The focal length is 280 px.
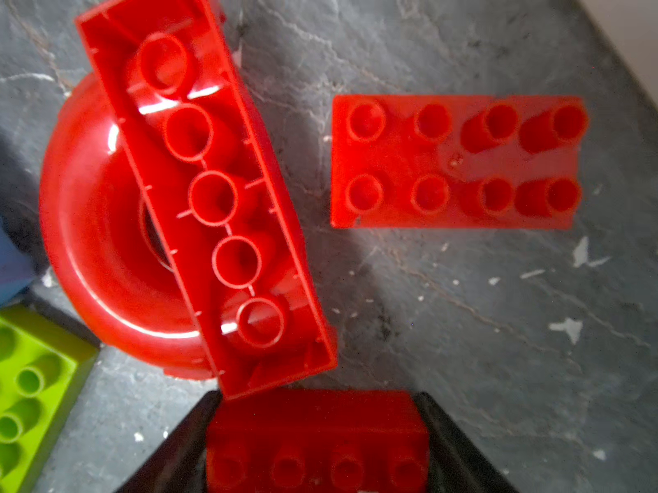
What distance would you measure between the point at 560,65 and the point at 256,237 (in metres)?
0.105

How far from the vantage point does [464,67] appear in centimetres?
8.8

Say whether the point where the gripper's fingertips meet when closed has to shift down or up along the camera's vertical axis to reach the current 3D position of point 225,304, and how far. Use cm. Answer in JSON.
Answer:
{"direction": "up", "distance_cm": 3.6}

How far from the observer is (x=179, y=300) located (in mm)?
82

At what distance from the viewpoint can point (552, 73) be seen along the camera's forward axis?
0.089m

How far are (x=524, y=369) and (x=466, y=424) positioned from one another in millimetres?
27

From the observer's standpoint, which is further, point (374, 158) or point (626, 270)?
point (626, 270)

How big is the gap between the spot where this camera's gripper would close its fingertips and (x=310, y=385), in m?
0.006

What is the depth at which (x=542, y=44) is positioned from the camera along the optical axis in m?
0.088

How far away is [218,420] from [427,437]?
58 mm

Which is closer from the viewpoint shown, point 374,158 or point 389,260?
point 374,158

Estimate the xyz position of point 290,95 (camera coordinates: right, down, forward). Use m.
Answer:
(-0.013, -0.045, 0.087)

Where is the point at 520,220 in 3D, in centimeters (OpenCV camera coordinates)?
(5.0, -0.6, 7.5)

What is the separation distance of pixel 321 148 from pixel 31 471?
0.143 meters

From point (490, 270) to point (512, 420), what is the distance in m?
0.052

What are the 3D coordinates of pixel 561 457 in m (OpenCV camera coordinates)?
(0.083, 0.071, 0.102)

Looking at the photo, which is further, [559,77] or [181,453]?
[559,77]

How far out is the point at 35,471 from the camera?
9.1 cm

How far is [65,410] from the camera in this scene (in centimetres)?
9.1

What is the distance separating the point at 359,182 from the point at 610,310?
99 mm

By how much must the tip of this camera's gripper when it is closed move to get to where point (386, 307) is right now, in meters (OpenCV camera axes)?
(0.024, -0.031, 0.001)

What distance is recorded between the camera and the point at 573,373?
99 mm

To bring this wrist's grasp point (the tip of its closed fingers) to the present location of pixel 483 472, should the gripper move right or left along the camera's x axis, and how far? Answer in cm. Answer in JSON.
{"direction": "right", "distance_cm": 3.9}

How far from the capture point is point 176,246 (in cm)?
6.9

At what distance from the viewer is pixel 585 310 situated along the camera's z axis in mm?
97
